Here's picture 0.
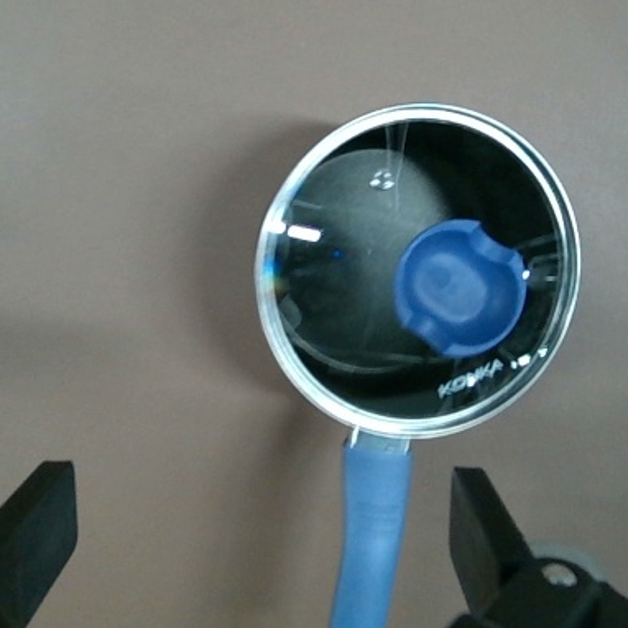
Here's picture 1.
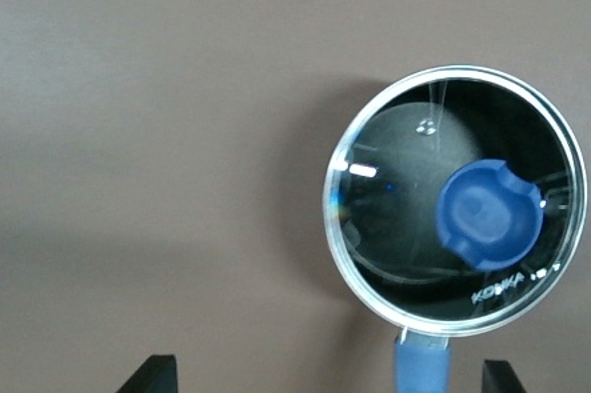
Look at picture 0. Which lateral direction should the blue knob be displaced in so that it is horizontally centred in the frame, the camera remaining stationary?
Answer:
Left
